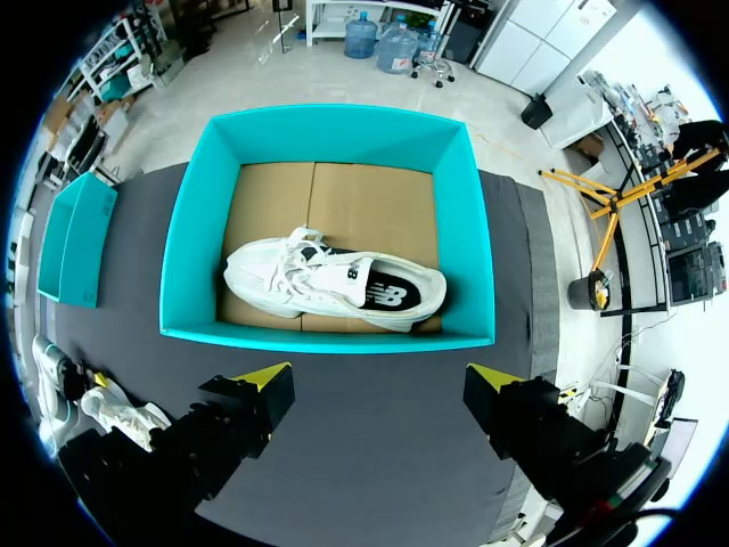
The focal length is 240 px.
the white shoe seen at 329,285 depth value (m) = 0.25
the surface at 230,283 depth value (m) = 0.27
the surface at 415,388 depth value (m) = 0.35
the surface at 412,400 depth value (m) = 0.34
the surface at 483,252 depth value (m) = 0.25
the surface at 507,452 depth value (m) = 0.06
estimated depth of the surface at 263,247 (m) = 0.28
